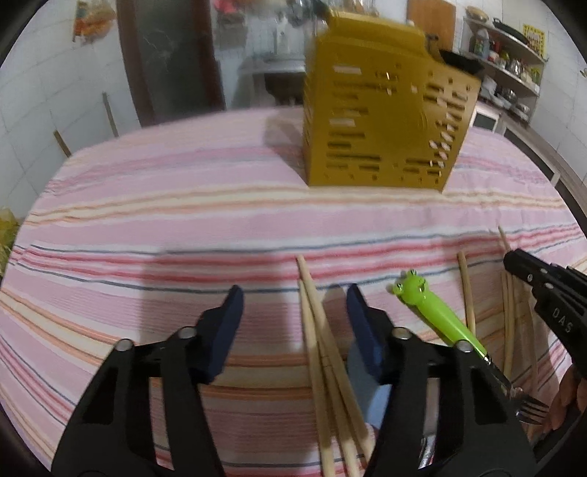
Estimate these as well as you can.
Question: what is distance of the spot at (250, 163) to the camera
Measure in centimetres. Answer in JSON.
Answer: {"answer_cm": 22.2}

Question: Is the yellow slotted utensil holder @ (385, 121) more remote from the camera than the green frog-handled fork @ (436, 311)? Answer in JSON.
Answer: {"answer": true}

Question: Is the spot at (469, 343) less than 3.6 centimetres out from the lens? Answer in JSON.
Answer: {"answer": false}

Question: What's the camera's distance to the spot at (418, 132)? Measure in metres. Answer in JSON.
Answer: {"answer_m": 0.158}

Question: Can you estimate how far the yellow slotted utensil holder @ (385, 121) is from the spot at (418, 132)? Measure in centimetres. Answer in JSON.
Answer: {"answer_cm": 3.5}

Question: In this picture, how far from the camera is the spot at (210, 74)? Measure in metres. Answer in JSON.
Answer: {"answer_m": 1.099}

